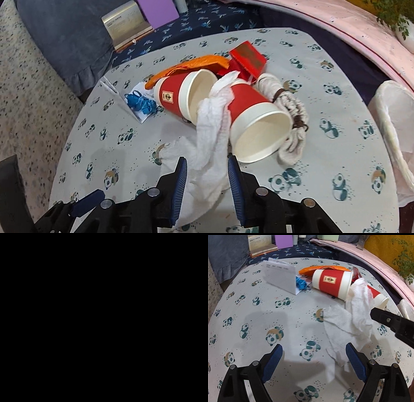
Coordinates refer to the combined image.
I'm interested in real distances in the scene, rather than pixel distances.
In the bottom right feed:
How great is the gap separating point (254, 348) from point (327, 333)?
135 millimetres

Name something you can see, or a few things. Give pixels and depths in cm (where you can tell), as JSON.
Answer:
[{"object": "folded white card", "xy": [280, 277], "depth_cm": 18.8}, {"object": "purple book", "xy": [283, 236]}, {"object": "crumpled white paper towel", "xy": [348, 317], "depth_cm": 18.1}]

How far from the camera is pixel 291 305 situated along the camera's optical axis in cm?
19.1

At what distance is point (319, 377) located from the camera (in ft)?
0.392

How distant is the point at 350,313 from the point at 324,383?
145 millimetres

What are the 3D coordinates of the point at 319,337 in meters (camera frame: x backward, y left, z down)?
(-0.158, -0.014, 0.033)

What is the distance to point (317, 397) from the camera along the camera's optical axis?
0.326ft

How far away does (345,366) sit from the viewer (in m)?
0.130

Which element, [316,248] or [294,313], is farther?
[316,248]

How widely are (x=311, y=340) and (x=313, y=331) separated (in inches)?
0.72

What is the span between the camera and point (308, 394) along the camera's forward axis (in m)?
0.101

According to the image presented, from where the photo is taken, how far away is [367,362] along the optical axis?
2.62 inches

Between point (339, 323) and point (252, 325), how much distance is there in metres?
0.174

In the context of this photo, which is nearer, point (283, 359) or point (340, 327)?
point (283, 359)

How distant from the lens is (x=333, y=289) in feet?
0.612

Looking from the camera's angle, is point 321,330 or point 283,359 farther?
point 321,330

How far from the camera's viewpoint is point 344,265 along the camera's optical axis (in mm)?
351

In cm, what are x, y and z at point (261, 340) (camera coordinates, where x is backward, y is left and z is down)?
(-14.3, 8.8, 3.8)
